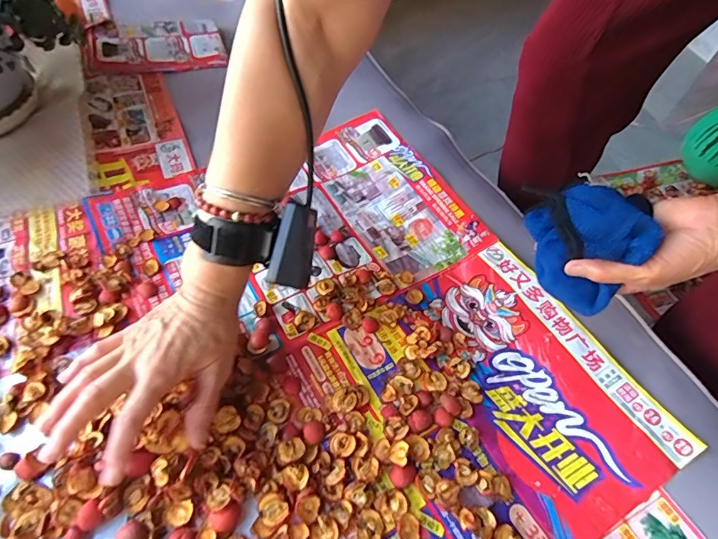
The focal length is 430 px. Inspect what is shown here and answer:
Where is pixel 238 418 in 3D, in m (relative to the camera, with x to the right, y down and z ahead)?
(-0.105, 0.129, 0.371)

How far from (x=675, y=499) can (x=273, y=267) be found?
0.398 meters

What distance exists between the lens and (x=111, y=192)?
20.70 inches

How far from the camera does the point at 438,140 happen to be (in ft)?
2.053

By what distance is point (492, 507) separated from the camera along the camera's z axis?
0.359 meters

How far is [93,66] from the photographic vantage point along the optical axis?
0.675m

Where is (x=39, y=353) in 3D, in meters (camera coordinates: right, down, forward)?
(-0.298, 0.079, 0.399)

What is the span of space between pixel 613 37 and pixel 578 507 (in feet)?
1.485

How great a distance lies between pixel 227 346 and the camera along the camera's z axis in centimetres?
35.4

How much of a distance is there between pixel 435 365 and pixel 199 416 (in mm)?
228

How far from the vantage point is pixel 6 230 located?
49.1 cm

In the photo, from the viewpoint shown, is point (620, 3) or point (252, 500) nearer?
point (252, 500)

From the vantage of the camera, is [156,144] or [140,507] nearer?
[140,507]

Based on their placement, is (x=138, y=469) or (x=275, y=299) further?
(x=275, y=299)

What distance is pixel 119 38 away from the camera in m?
0.727

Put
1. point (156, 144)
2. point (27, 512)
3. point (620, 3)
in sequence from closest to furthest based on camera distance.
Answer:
point (27, 512)
point (620, 3)
point (156, 144)

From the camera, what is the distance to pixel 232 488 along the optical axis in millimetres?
338

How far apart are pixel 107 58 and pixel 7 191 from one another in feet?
1.044

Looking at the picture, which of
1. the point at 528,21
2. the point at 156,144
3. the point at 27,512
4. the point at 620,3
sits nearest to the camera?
the point at 27,512

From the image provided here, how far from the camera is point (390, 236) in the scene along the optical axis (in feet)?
1.757

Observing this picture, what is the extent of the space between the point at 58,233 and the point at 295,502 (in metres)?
0.397

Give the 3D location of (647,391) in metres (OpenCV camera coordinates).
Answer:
(0.291, 0.123, 0.431)

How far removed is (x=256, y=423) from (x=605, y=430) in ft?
1.067
